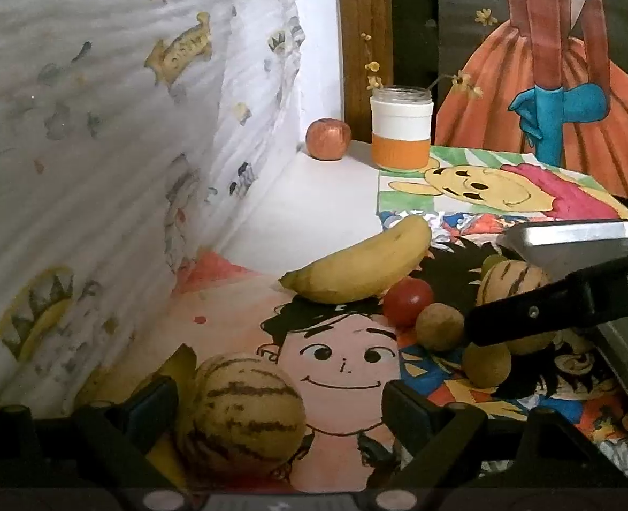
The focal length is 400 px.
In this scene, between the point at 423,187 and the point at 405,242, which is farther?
the point at 423,187

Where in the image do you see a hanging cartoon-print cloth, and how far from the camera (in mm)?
(35,132), 91 mm

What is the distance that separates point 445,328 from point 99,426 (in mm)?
175

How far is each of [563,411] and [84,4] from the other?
27.6 cm

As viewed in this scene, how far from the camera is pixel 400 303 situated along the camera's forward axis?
8.83 inches

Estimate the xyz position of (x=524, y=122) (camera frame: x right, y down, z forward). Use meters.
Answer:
(0.450, -0.288, 0.728)

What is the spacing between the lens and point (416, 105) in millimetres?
462

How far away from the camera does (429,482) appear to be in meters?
0.06

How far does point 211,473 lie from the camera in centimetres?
12.7

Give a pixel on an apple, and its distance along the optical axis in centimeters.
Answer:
(329,139), 52.2 centimeters

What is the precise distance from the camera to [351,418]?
175mm

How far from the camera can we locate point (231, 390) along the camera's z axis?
0.13 metres

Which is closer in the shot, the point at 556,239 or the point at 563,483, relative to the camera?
the point at 563,483

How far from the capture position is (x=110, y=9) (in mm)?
112

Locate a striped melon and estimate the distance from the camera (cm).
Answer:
[246, 419], 12.3 cm

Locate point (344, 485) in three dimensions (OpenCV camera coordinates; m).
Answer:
(0.014, 0.093, 0.142)

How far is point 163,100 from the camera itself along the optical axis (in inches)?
6.27

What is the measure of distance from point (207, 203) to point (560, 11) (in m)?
0.84

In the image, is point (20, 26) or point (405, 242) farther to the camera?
point (405, 242)

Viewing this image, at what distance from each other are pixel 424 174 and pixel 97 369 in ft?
1.53

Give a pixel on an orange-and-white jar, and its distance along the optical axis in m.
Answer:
(401, 126), 0.473 m
